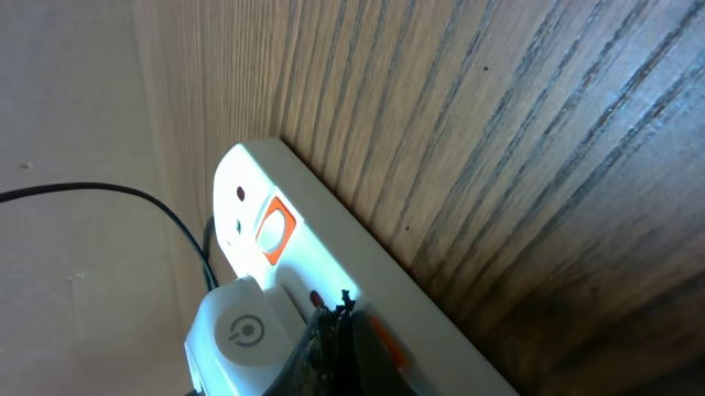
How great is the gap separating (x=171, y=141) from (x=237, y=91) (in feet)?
0.527

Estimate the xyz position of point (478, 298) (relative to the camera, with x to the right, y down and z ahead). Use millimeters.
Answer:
(33, 26, 92)

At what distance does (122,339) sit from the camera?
2.005 ft

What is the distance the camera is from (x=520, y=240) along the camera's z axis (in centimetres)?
7.8

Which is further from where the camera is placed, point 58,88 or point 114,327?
point 114,327

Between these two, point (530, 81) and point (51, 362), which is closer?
point (530, 81)

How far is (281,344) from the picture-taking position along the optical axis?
0.099m

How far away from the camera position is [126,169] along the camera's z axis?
16.10 inches

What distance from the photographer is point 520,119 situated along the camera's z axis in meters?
0.072

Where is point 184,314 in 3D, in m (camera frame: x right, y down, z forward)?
(-0.238, 0.170, 0.514)

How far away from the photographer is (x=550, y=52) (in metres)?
0.064

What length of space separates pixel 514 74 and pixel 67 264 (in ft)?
1.816

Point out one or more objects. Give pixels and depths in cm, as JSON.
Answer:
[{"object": "white adapter", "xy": [238, 329], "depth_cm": 9.9}]

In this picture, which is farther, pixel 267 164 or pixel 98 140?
pixel 98 140

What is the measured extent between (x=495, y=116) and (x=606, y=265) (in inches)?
1.41

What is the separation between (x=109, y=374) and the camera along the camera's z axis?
656mm

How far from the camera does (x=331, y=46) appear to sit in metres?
0.111
